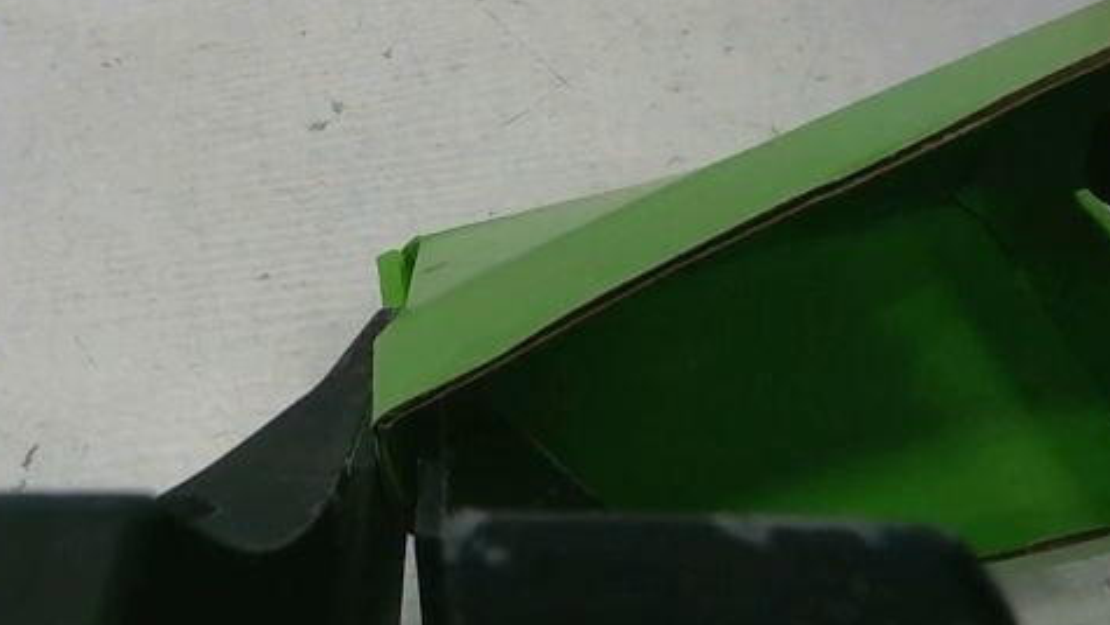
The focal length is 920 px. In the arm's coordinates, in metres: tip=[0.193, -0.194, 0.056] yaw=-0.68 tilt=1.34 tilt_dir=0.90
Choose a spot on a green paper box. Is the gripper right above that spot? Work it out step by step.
Green paper box: at (887, 315)
Going straight down, the gripper lands at: (433, 414)
Gap right in the image ≈ 0.092 m
Gap up in the image ≈ 0.018 m
Image right, in the arm's axes = (cos(yaw), sin(yaw)) = (cos(-0.68), sin(-0.68)) = (0.778, -0.629)
Image up, in the arm's axes = (-sin(yaw), cos(yaw)) = (0.629, 0.778)
Move = gap right * image right + gap up * image up = 0.092 * (0.778, -0.629) + 0.018 * (0.629, 0.778) = (0.083, -0.044) m
Target = tip + move = (0.193, -0.194) + (0.083, -0.044) = (0.276, -0.238) m
Distance to move = sqrt(0.083^2 + (-0.044)^2) = 0.094 m
Lined up (within 0.02 m)? 0.094 >= 0.02, so no
